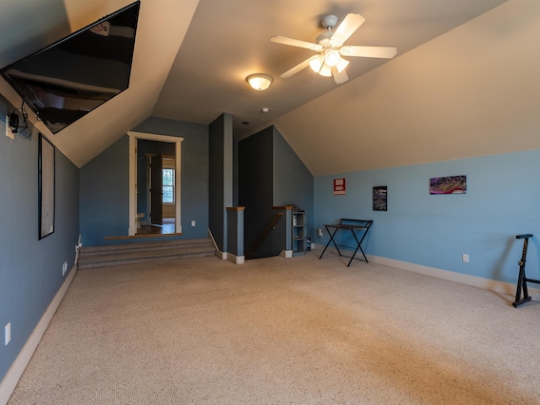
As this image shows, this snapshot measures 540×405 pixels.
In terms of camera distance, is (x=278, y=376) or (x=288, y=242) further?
(x=288, y=242)

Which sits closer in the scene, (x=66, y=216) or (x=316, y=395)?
(x=316, y=395)

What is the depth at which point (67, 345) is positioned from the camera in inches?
86.2

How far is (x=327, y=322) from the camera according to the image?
249 centimetres

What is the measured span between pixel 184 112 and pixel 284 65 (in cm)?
260

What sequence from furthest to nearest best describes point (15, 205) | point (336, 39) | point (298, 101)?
point (298, 101), point (336, 39), point (15, 205)

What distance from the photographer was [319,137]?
17.0 feet

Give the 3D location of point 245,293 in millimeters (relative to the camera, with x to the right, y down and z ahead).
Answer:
(-284, 1088, 3325)

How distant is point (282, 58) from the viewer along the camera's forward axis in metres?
3.15

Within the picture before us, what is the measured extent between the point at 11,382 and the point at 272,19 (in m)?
3.19

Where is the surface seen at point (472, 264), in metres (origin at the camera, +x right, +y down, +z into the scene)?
(2.67, 0.82, 3.50)

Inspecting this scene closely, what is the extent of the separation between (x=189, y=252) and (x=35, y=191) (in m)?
3.22

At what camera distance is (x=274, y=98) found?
4.40 meters

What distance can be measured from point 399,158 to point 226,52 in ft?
9.93

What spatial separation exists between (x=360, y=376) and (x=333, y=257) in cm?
365

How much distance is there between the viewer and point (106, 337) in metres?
2.30

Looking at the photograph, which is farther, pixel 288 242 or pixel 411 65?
pixel 288 242

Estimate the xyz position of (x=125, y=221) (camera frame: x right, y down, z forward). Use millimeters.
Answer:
(-2769, 356, 5442)

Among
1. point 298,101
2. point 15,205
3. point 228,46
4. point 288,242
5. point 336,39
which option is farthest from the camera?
point 288,242

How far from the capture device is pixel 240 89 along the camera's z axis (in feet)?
13.4

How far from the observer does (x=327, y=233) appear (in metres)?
6.00

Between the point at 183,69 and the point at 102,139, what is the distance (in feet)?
5.98

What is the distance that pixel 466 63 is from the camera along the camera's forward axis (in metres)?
2.73
